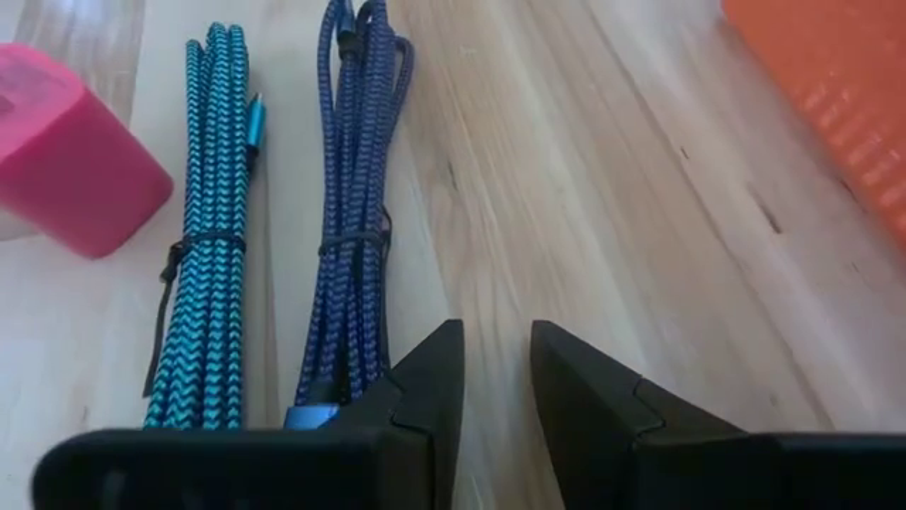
Relative to the gripper in the camera image, which side does the pink charger plug at (x=87, y=184) leave unoccupied, right or left? -> right
Would the pink charger plug at (x=87, y=184) be left of centre in a horizontally flipped copy of this image? -> no
